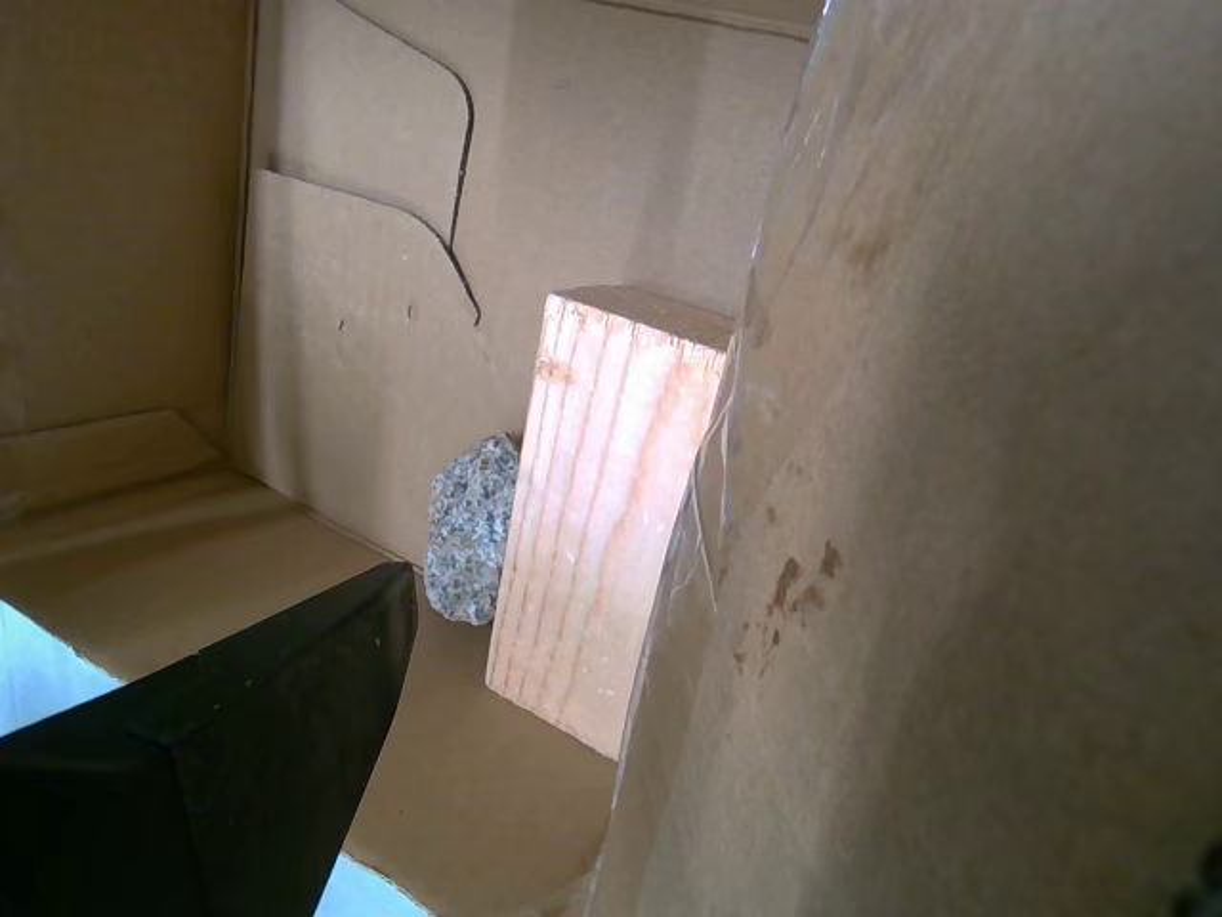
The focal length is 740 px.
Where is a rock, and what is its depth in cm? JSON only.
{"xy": [472, 491], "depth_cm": 23.5}
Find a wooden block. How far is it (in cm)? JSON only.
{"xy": [631, 358], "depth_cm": 17.4}
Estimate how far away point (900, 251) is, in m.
0.062
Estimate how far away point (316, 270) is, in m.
0.265
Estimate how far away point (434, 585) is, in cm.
24.6
